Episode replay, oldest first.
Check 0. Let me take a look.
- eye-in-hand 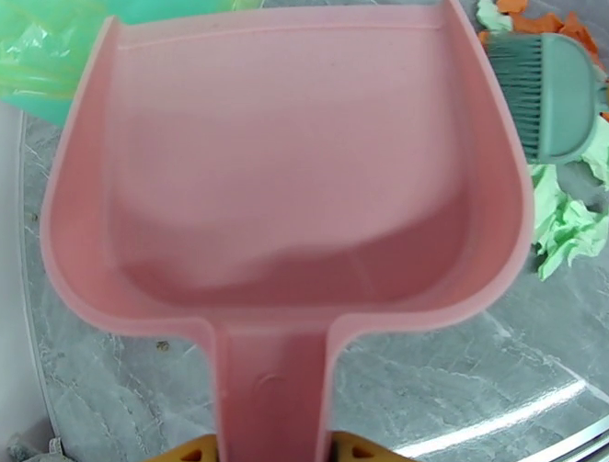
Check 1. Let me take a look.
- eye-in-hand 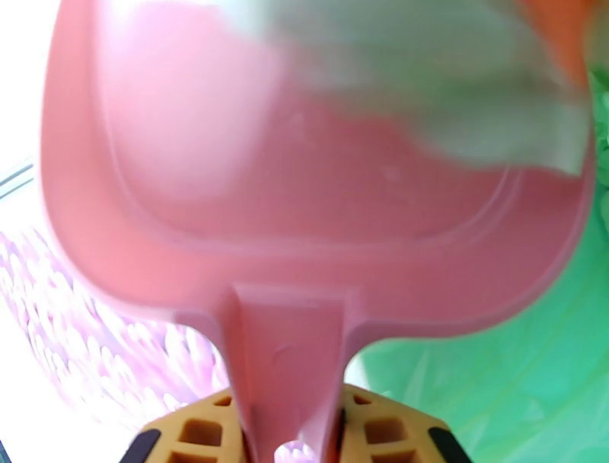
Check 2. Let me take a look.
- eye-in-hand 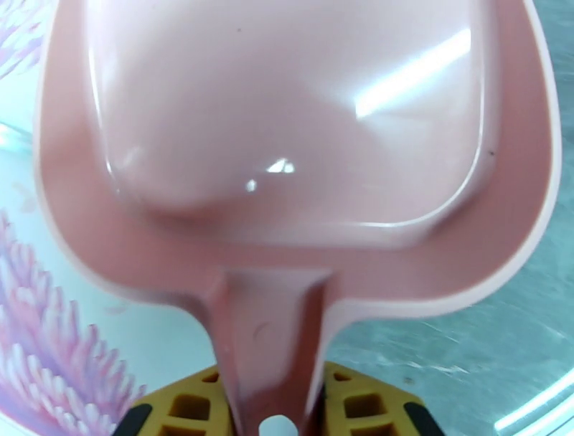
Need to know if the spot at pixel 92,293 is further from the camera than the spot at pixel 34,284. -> Yep.
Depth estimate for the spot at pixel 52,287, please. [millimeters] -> Around 339 millimetres.
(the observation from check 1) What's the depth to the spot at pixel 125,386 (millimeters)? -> Around 338 millimetres.
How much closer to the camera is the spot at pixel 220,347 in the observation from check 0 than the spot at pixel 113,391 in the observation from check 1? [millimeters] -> 268 millimetres.
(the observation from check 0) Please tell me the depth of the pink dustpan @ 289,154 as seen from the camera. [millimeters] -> Around 122 millimetres.
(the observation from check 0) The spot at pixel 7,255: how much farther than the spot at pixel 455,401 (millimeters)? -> Around 119 millimetres.
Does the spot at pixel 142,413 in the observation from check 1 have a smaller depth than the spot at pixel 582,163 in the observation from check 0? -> Nope.
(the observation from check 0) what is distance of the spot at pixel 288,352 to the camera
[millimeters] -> Around 68 millimetres.
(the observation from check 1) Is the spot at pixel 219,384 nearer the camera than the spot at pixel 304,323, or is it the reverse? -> The spot at pixel 304,323.
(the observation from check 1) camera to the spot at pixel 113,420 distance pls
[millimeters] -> Around 325 millimetres.
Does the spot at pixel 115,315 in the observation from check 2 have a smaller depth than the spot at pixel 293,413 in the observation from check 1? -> Nope.
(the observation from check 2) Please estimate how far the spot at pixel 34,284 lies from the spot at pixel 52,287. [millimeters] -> Around 32 millimetres.
